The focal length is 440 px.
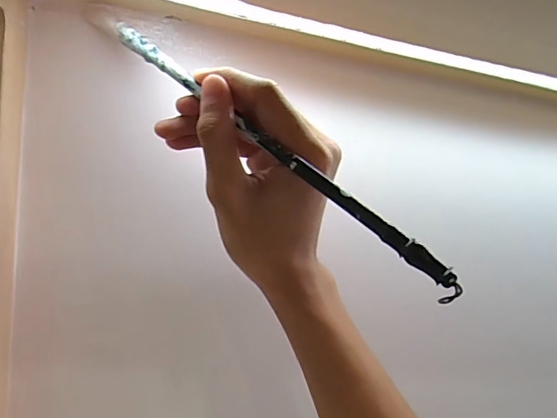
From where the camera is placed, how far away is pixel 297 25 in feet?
0.889

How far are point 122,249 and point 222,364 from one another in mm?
121

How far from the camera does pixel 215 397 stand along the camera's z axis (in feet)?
1.155

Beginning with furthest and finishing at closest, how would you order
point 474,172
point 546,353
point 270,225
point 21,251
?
point 546,353 → point 474,172 → point 21,251 → point 270,225

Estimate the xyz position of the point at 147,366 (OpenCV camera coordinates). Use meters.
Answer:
(-0.100, 0.121, 0.337)

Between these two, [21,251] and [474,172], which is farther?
[474,172]

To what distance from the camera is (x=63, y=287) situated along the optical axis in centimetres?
31.5

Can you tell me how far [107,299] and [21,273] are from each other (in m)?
0.060

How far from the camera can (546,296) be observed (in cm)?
87.1

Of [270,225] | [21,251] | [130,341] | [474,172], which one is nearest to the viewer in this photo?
[270,225]

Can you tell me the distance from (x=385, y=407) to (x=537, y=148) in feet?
1.221

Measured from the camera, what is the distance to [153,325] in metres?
0.334

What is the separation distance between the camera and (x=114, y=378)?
0.333 metres

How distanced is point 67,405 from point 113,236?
0.132 metres

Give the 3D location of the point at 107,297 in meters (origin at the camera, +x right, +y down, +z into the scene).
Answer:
(-0.126, 0.065, 0.326)

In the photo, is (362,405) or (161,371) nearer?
(362,405)

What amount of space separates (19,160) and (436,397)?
1.350m

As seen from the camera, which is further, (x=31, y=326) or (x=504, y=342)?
(x=504, y=342)

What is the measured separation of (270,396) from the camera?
1.187 feet

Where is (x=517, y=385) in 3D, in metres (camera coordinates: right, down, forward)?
(0.607, 0.449, 1.127)

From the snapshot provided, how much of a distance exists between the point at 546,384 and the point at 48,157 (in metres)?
1.185

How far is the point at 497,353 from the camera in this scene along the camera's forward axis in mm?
1129

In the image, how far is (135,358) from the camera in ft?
1.096
